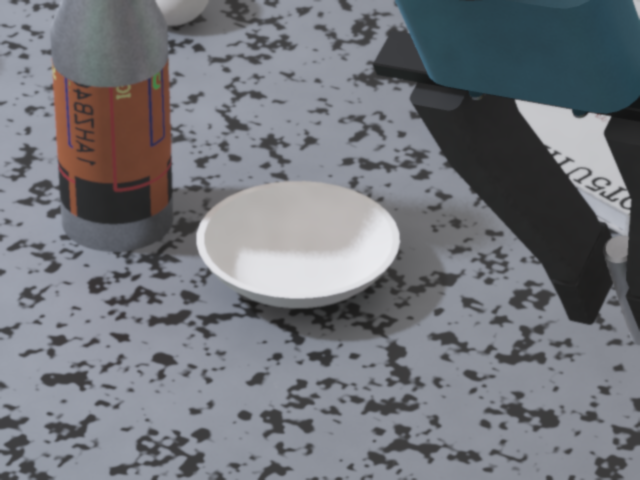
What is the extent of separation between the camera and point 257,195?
1.195 m

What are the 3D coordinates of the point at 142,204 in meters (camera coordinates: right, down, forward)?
(-0.078, -0.016, 1.180)

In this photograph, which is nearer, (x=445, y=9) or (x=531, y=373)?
(x=445, y=9)

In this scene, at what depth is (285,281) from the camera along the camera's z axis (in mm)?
1166

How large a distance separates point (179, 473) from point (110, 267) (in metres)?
0.144

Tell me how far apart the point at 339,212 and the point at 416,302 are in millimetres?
62

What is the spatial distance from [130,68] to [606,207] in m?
0.228

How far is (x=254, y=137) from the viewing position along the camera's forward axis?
1.267 metres

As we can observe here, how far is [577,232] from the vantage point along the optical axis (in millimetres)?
855

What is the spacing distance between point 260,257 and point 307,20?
212mm

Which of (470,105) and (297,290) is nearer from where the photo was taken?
(470,105)

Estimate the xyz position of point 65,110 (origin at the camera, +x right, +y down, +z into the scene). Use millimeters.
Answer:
(-110, -56, 1157)

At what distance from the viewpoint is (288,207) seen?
1198mm

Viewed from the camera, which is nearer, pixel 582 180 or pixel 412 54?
pixel 412 54

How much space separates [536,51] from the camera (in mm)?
754

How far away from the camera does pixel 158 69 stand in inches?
45.26

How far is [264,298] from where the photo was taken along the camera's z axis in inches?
44.66
